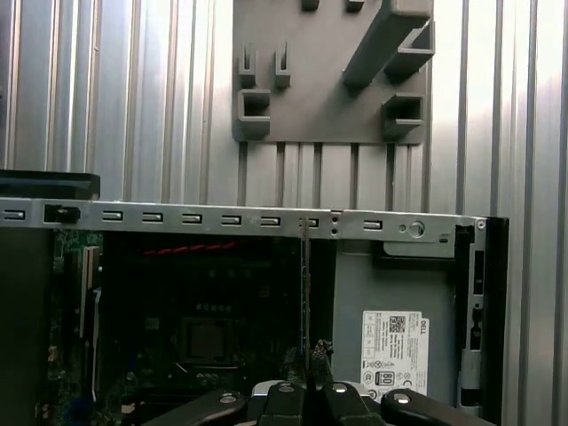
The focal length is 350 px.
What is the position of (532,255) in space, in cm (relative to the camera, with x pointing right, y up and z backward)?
(27.6, -4.1, -38.4)

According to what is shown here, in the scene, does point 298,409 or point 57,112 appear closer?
point 298,409

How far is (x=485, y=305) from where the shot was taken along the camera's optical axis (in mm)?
211

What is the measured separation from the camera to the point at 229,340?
35.0cm

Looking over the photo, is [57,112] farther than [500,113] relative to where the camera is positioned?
No

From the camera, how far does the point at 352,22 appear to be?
37.0 centimetres

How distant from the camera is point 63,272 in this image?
34.3 centimetres

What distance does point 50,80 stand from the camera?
359 mm

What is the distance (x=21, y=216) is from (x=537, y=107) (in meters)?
0.485

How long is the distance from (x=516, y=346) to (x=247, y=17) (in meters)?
0.459

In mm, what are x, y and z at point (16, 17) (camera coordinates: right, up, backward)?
(-273, 206, -357)

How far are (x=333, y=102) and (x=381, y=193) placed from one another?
0.109m

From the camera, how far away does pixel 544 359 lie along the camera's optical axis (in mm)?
384

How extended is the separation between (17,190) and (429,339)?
271 mm

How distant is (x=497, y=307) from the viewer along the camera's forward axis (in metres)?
0.209

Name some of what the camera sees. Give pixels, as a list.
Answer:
- ram [305, 285]

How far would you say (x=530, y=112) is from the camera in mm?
386

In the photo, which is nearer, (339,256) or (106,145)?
(339,256)
